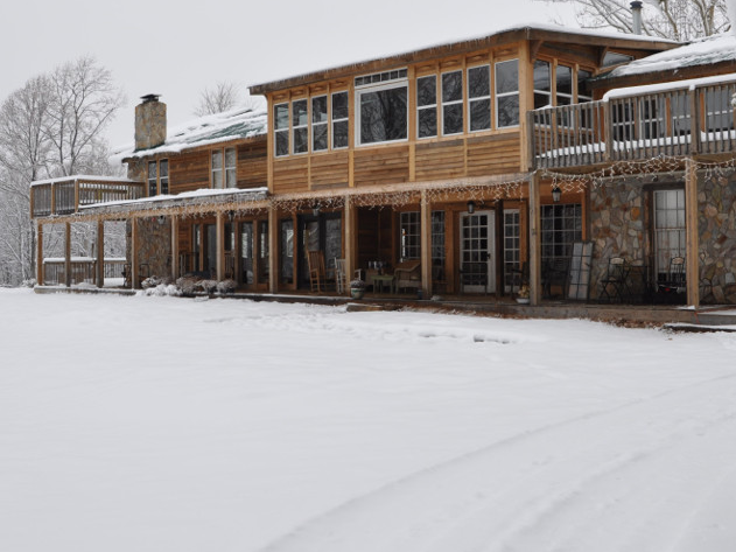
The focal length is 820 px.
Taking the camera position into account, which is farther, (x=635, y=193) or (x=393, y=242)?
(x=393, y=242)

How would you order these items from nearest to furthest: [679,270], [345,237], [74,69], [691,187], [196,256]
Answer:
[691,187] → [679,270] → [345,237] → [196,256] → [74,69]

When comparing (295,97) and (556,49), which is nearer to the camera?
(556,49)

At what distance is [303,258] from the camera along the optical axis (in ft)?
74.4

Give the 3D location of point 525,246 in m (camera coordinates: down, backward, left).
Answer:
(-0.63, -17.41, -3.39)

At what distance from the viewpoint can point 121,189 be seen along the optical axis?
28.5 meters

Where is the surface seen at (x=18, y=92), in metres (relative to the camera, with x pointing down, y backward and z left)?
(-8.48, -38.71, 16.06)

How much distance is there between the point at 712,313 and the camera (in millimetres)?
12582

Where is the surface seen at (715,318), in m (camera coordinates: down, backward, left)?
(0.66, -12.44, -5.41)

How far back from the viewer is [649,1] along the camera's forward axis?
420 cm

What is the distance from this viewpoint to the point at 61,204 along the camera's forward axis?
27462mm

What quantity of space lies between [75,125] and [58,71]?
9.06 ft

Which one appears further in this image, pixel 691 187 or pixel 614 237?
pixel 614 237

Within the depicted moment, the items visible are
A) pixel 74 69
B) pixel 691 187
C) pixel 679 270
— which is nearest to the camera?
pixel 691 187

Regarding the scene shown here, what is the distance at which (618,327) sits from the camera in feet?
43.2

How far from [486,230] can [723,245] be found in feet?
17.9

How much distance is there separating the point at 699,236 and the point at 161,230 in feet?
59.4

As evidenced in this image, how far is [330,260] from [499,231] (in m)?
5.59

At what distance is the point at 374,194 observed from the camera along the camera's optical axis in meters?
18.0

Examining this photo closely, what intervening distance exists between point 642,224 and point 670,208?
598 millimetres

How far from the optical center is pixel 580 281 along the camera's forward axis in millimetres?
15852

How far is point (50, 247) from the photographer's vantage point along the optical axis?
4381 cm

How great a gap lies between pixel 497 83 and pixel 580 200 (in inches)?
115
